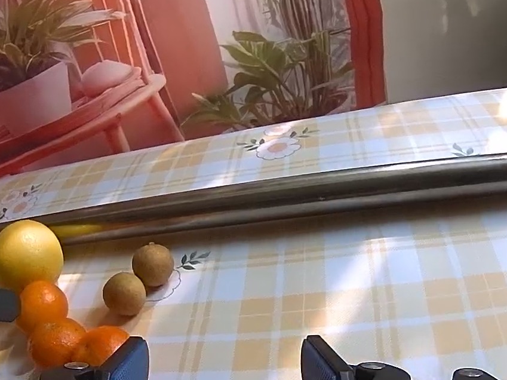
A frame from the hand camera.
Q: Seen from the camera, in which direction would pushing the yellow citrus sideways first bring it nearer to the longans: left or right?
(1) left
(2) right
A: 2
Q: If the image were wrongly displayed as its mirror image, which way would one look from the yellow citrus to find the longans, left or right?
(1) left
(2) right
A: 1
